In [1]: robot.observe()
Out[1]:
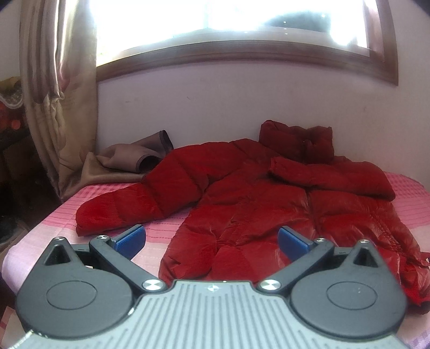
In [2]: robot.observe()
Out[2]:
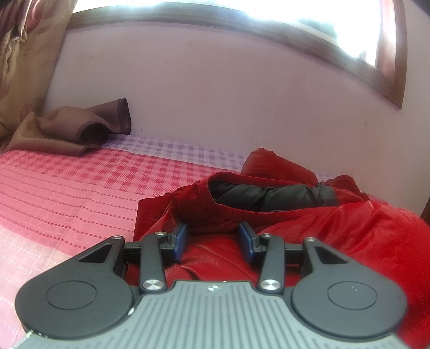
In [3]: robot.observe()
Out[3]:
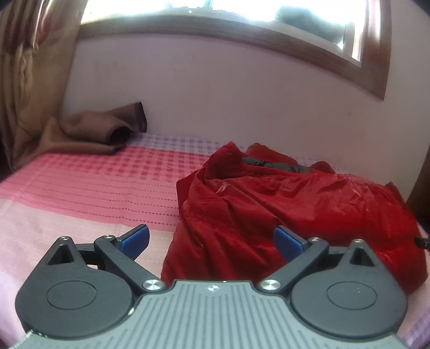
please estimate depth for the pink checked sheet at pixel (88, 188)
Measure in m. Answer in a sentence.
I'd estimate 0.312 m.
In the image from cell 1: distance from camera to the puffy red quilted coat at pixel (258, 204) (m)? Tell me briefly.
About 0.369 m.
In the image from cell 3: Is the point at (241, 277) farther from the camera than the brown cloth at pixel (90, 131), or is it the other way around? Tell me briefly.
Looks like the brown cloth at pixel (90, 131).
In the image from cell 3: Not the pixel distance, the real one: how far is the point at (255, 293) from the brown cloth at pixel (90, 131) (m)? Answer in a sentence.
It comes to 0.521 m.
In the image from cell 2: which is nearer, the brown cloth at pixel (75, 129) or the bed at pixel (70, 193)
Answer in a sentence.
The bed is in front.
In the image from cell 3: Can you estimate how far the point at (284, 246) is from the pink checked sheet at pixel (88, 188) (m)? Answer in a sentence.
I get 0.337 m.
